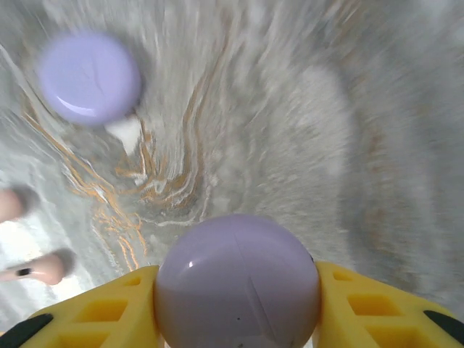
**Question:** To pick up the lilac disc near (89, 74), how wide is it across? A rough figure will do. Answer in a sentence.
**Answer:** The width of the lilac disc near (89, 74) is 5 cm.

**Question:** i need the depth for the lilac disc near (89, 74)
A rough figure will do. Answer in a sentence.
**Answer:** Judging by eye, the lilac disc near (89, 74) is 14 cm from the camera.

